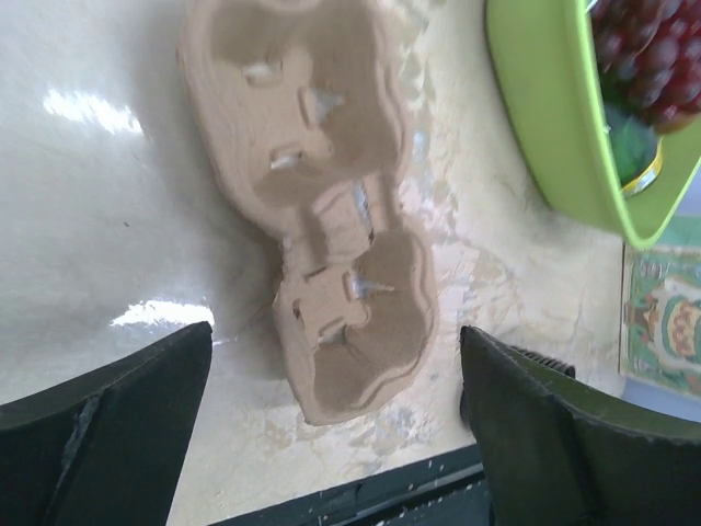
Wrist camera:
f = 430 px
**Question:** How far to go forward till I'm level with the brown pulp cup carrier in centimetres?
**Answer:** 12.2

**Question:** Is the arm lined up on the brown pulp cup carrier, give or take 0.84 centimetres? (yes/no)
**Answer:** No.

